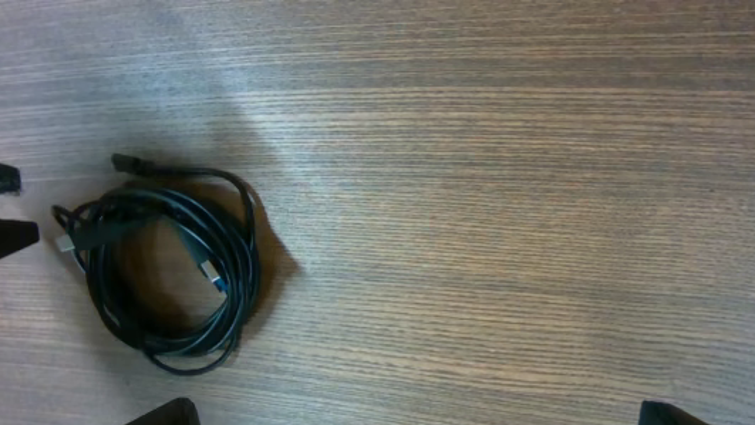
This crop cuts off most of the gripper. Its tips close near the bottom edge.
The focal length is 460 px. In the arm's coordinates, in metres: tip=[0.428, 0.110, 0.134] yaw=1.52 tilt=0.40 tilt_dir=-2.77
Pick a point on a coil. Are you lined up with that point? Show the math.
Coil: at (248, 277)
Where the gripper would land: (473, 305)
Offset right in the image ≈ -0.119 m
Offset up in the image ≈ 0.012 m
Image right, in the arm's axes = (cos(yaw), sin(yaw)) = (cos(1.52), sin(1.52)) = (0.051, 0.999)
Image up, in the arm's axes = (-sin(yaw), cos(yaw)) = (-0.999, 0.051)
Move = offset right × image right + offset up × image up = -0.119 × (0.051, 0.999) + 0.012 × (-0.999, 0.051) = (-0.018, -0.118) m
Target = tip + move = (0.428, 0.110) + (-0.018, -0.118) = (0.410, -0.008) m
Length of the move = √((-0.018)² + (-0.118)²) = 0.119 m
Lined up (within 0.02 m)? 0.119 ≥ 0.02, so no
